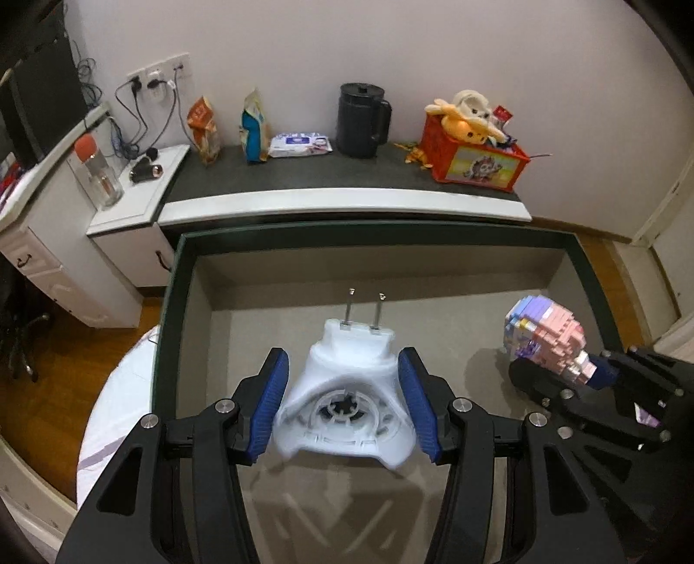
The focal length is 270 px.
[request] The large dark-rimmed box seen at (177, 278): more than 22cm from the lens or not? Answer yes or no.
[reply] no
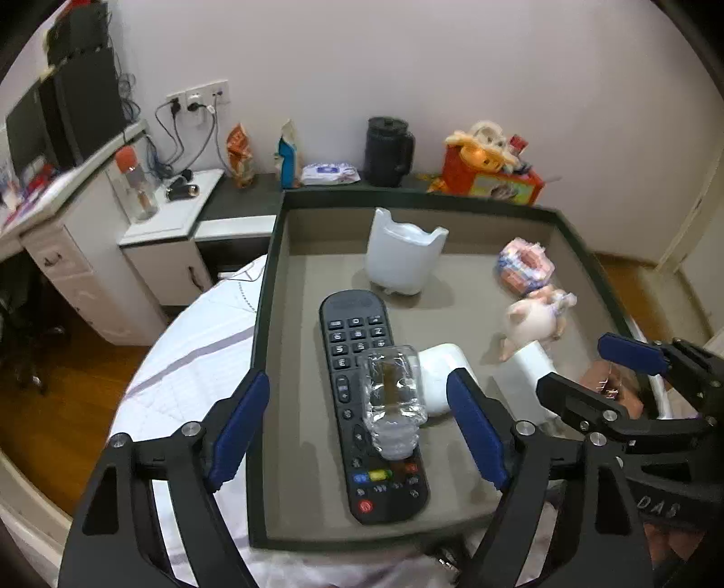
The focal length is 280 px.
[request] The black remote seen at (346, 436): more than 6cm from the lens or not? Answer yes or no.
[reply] yes
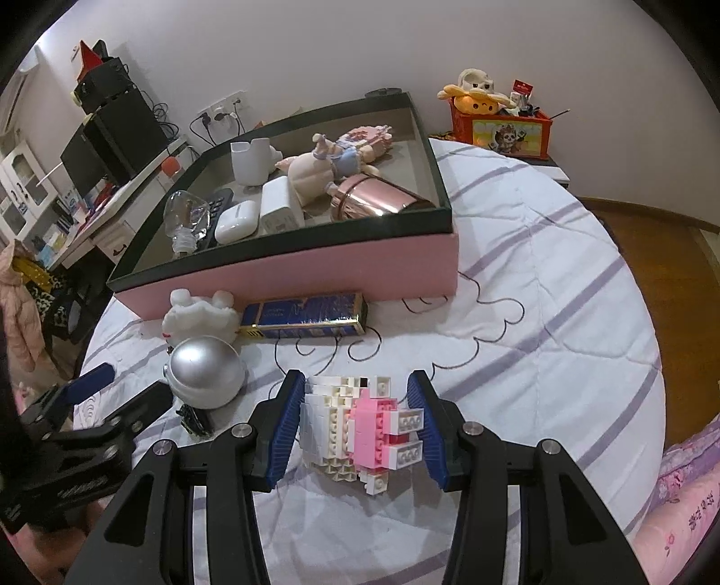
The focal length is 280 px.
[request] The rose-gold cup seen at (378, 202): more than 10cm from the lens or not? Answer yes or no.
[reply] yes
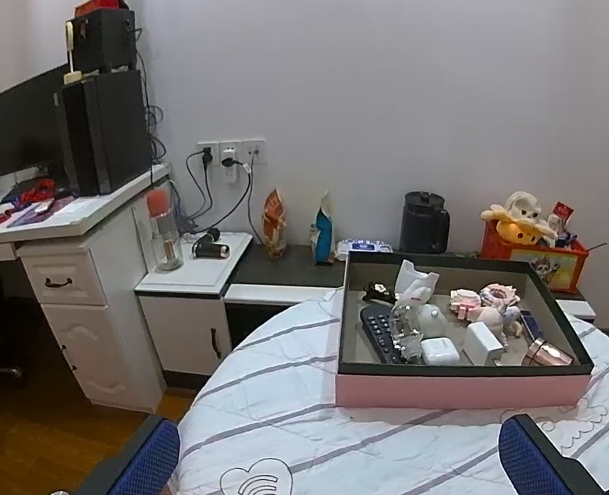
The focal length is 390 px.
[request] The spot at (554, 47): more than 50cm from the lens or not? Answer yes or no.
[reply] yes
